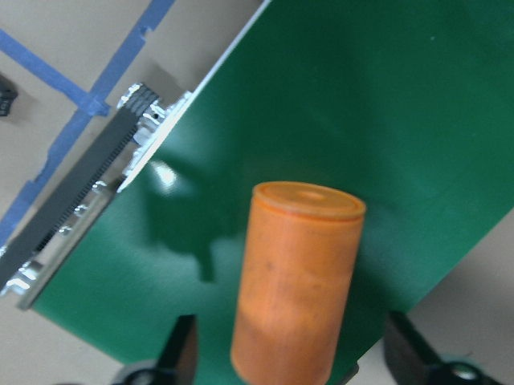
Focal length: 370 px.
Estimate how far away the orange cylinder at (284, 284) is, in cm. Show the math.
Real span ≈ 4.5 cm
Endpoints: (241, 278), (347, 293)
Span in the image = √((347 - 241)² + (293 - 278)²) = 107 px
Depth = focal length · real span / span in the image = 370 · 4.5 / 107 = 15.6 cm
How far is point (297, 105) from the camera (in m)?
0.160
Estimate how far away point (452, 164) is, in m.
0.171
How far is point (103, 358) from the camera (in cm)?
27.3
